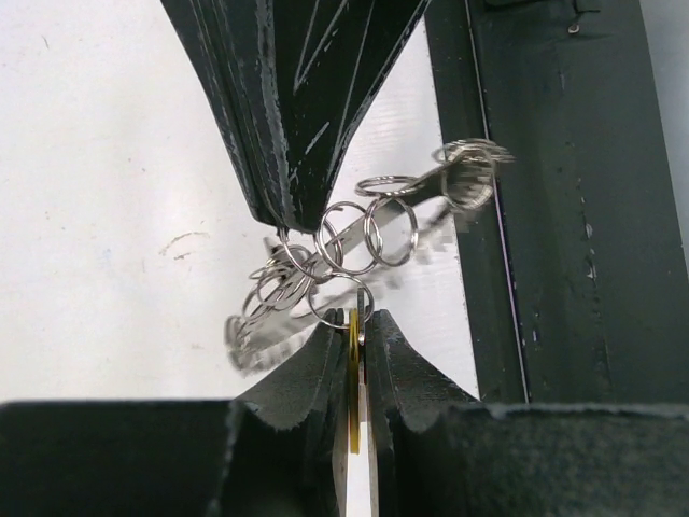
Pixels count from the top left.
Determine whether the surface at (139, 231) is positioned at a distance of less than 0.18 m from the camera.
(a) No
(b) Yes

(a)

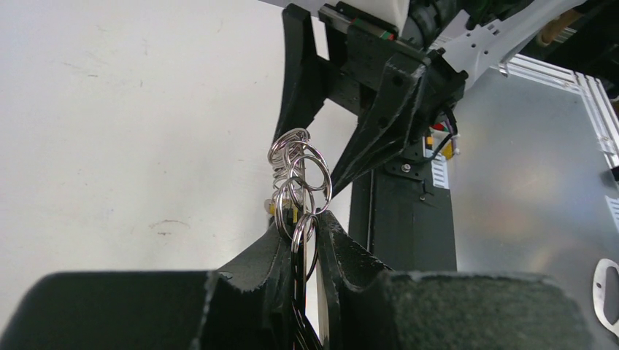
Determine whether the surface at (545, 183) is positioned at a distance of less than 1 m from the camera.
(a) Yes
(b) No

(a)

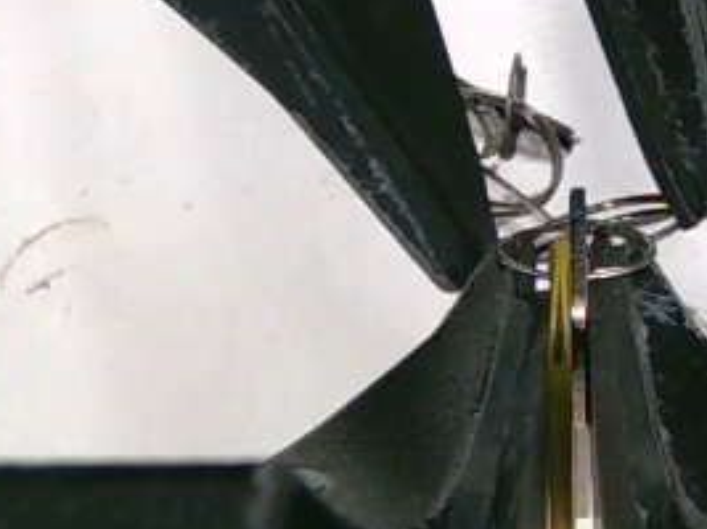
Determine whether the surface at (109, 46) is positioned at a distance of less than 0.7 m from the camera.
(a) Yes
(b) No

(a)

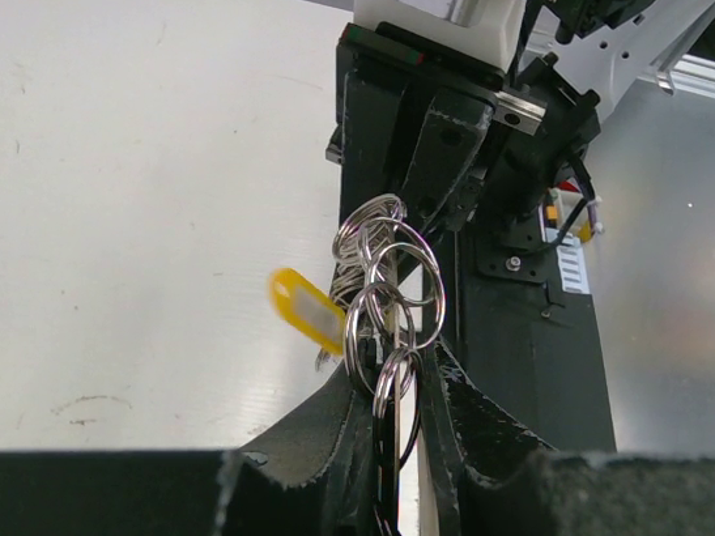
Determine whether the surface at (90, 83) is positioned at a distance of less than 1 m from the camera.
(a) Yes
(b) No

(a)

